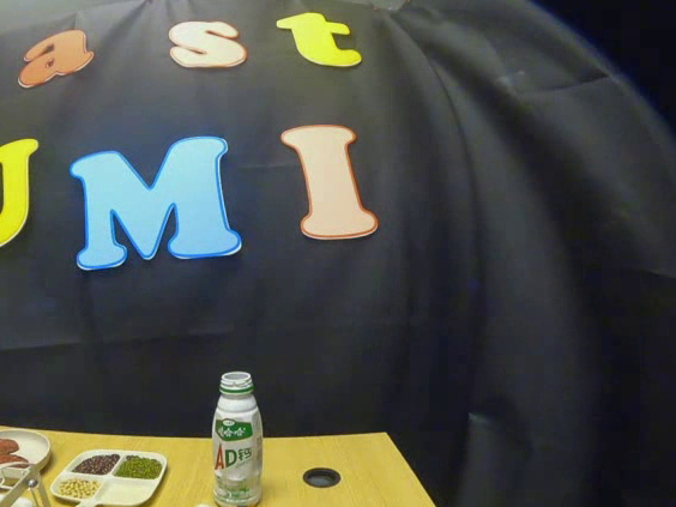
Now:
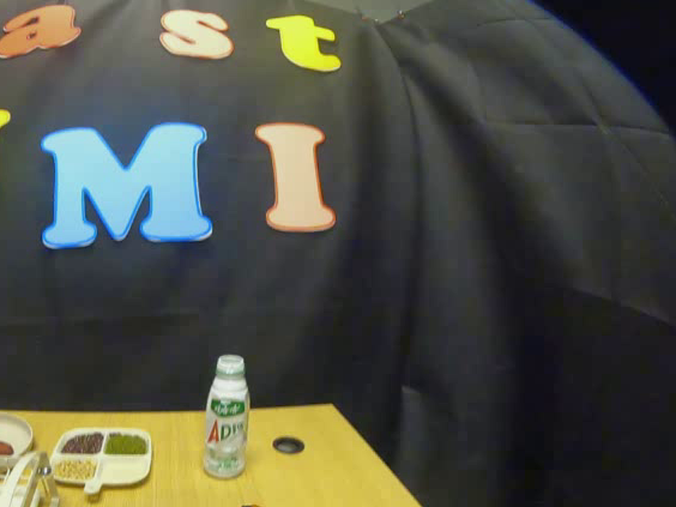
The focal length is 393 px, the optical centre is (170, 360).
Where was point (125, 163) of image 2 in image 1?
[148, 182]
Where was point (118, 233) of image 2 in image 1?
[146, 252]
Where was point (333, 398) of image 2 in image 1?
[387, 426]
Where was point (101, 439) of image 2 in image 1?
[116, 460]
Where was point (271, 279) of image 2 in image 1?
[313, 294]
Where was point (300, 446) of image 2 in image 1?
[335, 479]
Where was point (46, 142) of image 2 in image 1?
[74, 167]
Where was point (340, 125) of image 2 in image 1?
[372, 121]
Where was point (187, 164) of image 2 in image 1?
[210, 178]
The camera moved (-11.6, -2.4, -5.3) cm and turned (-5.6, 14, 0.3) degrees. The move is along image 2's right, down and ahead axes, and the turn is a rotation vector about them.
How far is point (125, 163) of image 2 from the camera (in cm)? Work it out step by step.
In image 1: (148, 182)
Lens distortion: too large to triangulate
Depth ≈ 67.9 cm
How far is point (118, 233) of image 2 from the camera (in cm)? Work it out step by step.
In image 1: (146, 252)
Lens distortion: too large to triangulate
Depth ≈ 72.8 cm
